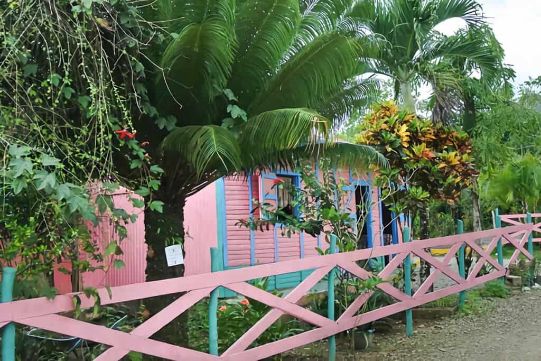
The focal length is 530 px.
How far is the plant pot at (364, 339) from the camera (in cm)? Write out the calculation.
Edge pixels: (362, 330), (362, 350)
True size ≈ 23.0 cm
Apparent size = 350 - 330 = 20 px
Distance from the camera = focal length × true size / apparent size = 530 × 23.0 / 20 = 609.5 cm
